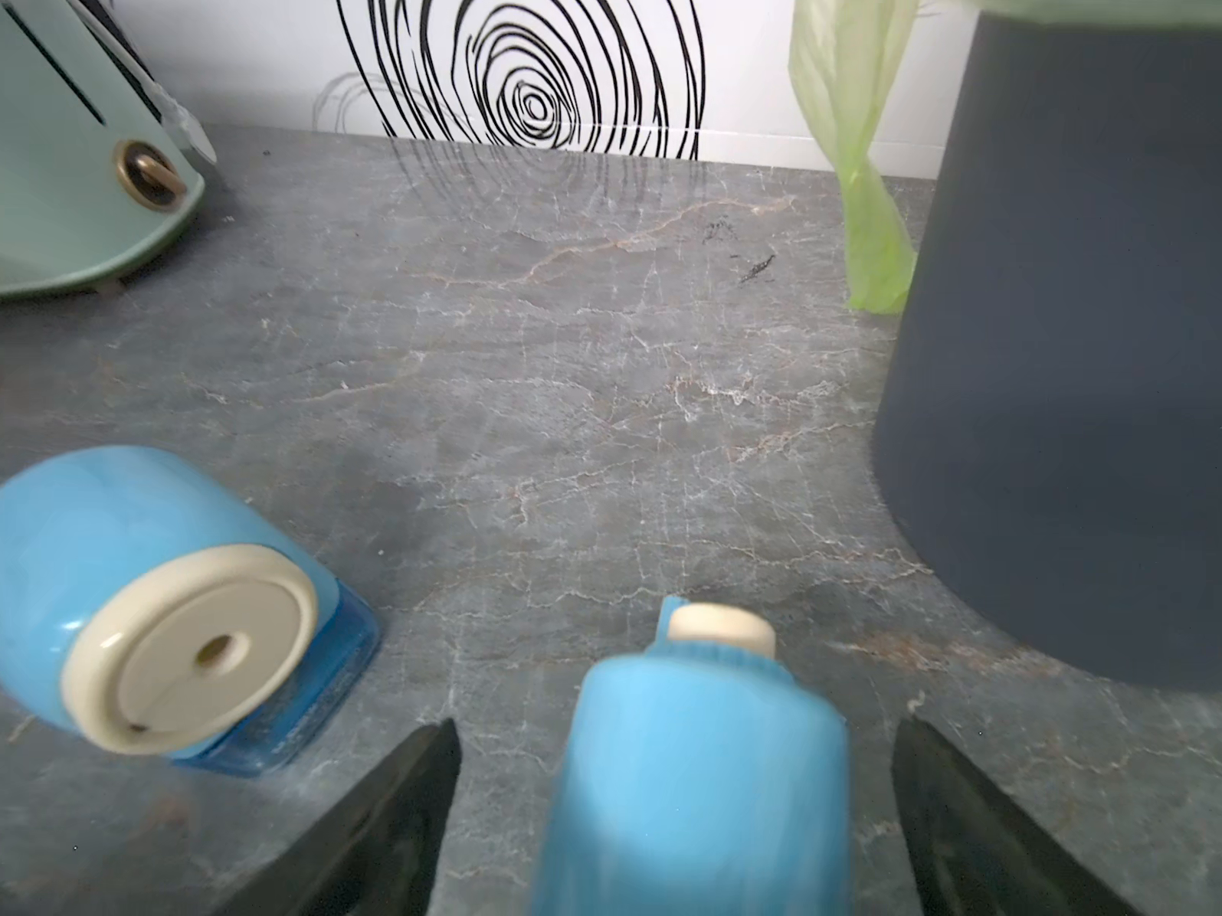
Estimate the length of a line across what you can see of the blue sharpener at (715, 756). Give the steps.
True size ≈ 5.3 cm
Endpoints: (564, 756), (850, 756)
Size in pixels = 850 − 564 = 286 px
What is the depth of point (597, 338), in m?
0.280
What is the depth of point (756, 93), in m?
0.393
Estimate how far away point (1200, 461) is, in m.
0.094
